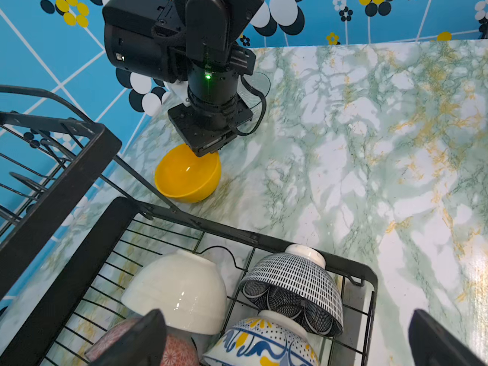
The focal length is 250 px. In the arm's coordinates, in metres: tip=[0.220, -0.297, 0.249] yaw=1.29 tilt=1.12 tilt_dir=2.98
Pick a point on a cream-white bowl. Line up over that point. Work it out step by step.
Cream-white bowl: at (179, 285)
Spot straight below the gripper: (333, 361)
Gap right in the image ≈ -0.139 m
Gap up in the image ≈ 0.058 m
Image right, in the arm's axes = (cos(yaw), sin(yaw)) = (cos(1.29), sin(1.29)) = (0.277, 0.961)
Image up, in the arm's axes = (-sin(yaw), cos(yaw)) = (-0.961, 0.277)
Move = gap right × image right + gap up × image up = -0.139 × (0.277, 0.961) + 0.058 × (-0.961, 0.277) = (-0.094, -0.118) m
Target = tip + move = (0.220, -0.297) + (-0.094, -0.118) = (0.126, -0.415) m
Length of the move = √((-0.094)² + (-0.118)²) = 0.151 m
Lined up to begin with (within 0.02 m)? 0.151 ≥ 0.02, so no
